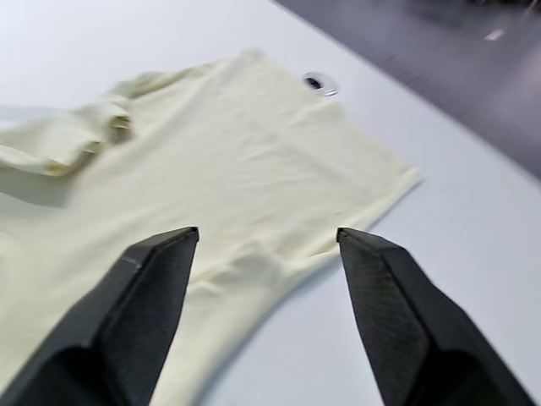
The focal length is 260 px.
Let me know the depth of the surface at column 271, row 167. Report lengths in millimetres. about 280mm
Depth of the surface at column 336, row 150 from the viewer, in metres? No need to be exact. about 0.32m
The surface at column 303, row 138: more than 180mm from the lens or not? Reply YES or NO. YES
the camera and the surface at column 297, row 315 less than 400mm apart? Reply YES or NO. YES
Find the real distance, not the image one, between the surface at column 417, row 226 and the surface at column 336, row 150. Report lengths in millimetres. about 128mm
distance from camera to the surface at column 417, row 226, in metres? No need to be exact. about 0.28m
